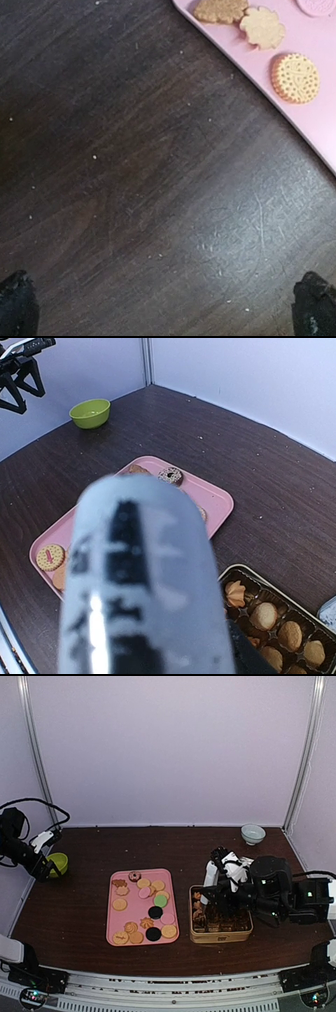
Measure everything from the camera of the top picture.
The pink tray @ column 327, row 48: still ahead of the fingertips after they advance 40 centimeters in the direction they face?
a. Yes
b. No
b. No
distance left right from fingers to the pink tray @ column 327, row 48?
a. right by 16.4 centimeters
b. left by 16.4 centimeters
a. right by 16.4 centimeters
